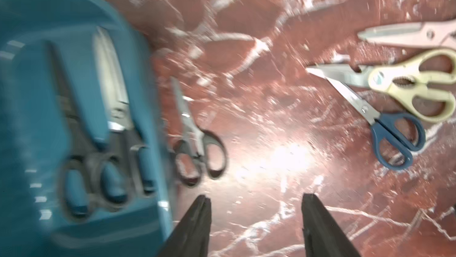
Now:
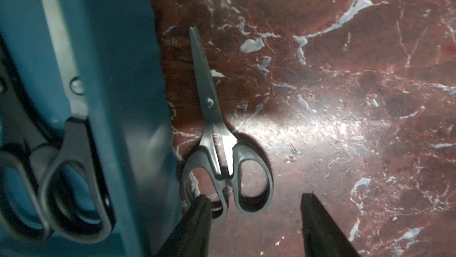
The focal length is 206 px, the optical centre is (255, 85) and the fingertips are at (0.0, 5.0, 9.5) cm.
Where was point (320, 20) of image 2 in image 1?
[235, 64]
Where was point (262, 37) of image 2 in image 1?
[208, 76]
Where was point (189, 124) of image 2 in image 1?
[175, 129]
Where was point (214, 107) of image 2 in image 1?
[189, 117]
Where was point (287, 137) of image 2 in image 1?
[230, 127]
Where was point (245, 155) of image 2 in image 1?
[209, 141]
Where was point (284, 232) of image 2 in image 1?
[240, 193]
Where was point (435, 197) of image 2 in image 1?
[323, 152]
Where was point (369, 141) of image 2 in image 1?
[276, 123]
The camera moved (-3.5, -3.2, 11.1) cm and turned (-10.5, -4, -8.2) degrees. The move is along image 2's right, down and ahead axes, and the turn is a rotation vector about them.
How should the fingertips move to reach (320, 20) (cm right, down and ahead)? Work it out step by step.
Match in image 1: (235, 64)
Lens distortion: small
Without the rotation = (235, 64) rotated by (10.5, 4, 8.2) degrees = (255, 23)
Parallax in x = 255 − 320 = -65 px
Pixels from centre = 255 − 255 = 0 px
Depth = (focal length × move right − pixels from centre × move ahead) ÷ parallax = (206 × (-3.5) − 0 × 11.1) ÷ (-65) = (-721 − 0) ÷ (-65) = -721 ÷ (-65) = 11.1 cm
Right of the camera ≈ 3.5 cm
Down from the camera ≈ -3.3 cm
Offset = (right, down, depth) − fingertips = (3.5, -3.3, 11.1) − (0.0, 5.0, 9.5) = (3.5, -8.3, 1.6) cm
Between the fingers? no
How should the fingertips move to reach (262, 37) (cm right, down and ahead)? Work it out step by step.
Match in image 1: (208, 76)
Lens distortion: small
Without the rotation = (208, 76) rotated by (10.5, 4, 8.2) degrees = (226, 32)
Parallax in x = 226 − 262 = -36 px
Pixels from centre = 226 − 255 = -29 px
Depth = (focal length × move right − pixels from centre × move ahead) ÷ parallax = (206 × (-3.5) − (-29) × 11.1) ÷ (-36) = (-721 − (-321.9)) ÷ (-36) = -399.1 ÷ (-36) = 11.1 cm
Right of the camera = (x − centre x) × depth ÷ focal length = (262 − 255) × 11.1 ÷ 206 = 0.4 cm
Down from the camera = (y − centre y) × depth ÷ focal length = (37 − 85) × 11.1 ÷ 206 = -2.6 cm
Offset = (right, down, depth) − fingertips = (0.4, -2.6, 11.1) − (0.0, 5.0, 9.5) = (0.4, -7.6, 1.6) cm
Between the fingers? no
